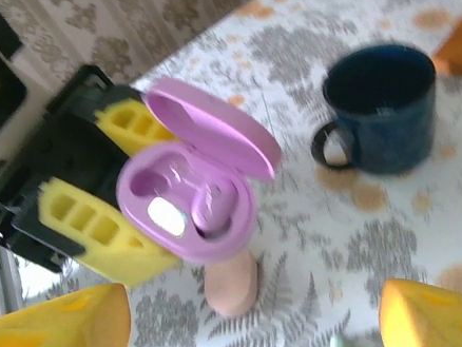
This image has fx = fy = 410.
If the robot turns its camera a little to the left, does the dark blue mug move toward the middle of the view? no
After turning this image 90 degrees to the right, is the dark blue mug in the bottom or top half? bottom
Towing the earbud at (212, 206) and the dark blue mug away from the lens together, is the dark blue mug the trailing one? no
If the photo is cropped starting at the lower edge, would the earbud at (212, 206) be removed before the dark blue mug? yes
